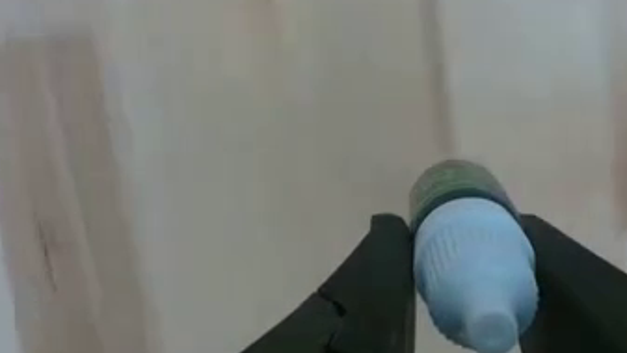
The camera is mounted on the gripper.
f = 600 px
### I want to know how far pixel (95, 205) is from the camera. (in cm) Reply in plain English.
From the lens, pixel (95, 205) is about 18.1 centimeters away.

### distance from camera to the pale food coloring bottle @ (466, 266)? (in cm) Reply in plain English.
Relative to the camera, the pale food coloring bottle @ (466, 266) sits at a depth of 7.7 centimeters.

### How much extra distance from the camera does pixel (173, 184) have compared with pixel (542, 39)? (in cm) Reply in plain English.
From the viewpoint, pixel (173, 184) is farther than pixel (542, 39) by approximately 2.6 centimeters.

